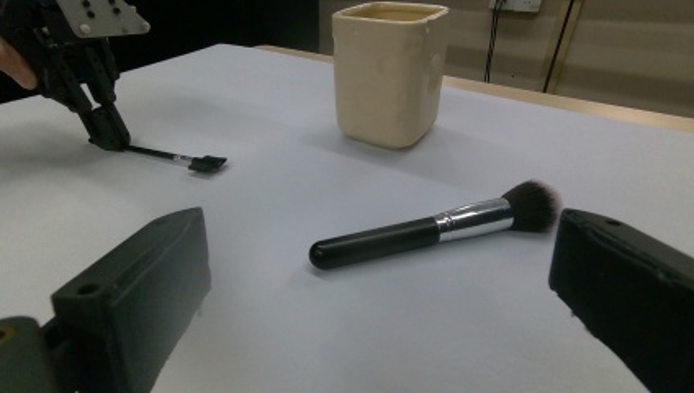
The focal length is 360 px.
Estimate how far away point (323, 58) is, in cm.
64.1
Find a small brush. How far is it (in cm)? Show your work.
Position in the image: (521, 212)
Edge pixels: (312, 245), (559, 202)
Size in pixels = sqrt((559 - 312)^2 + (245 - 202)^2) = 251 px
Real size: about 15.7 cm
Distance from the camera = focal length * real size / size in pixels = 360 * 15.7 / 251 = 22.5 cm
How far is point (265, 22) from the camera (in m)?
1.271
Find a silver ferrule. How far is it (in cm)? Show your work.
Position in the image: (483, 216)
Edge pixels: (439, 227), (511, 211)
Size in pixels = sqrt((511 - 439)^2 + (227 - 211)^2) = 74 px
Real size: about 4.9 cm
Distance from the camera = focal length * real size / size in pixels = 360 * 4.9 / 74 = 23.8 cm
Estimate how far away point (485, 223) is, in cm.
22.3
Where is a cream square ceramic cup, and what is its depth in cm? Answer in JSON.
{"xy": [388, 35], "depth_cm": 26.2}
